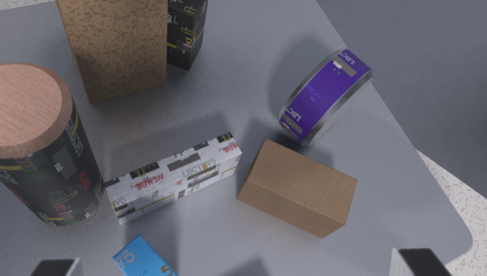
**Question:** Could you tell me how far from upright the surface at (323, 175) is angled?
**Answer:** Approx. 90 degrees.

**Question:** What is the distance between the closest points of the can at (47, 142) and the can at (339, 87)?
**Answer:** Approx. 14.6 cm.

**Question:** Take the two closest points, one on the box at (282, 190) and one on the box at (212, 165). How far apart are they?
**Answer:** Approx. 1.1 cm.

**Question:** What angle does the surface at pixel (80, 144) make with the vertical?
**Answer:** Approx. 0 degrees.

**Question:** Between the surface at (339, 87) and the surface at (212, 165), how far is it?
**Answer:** Approx. 11.1 cm.

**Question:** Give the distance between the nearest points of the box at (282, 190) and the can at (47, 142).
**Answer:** Approx. 10.4 cm.

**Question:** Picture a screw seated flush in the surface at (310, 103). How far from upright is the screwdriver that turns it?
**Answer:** Approx. 53 degrees.

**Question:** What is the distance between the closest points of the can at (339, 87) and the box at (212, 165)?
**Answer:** Approx. 4.7 cm.

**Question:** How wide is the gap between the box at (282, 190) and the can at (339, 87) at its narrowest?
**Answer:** Approx. 1.7 cm.

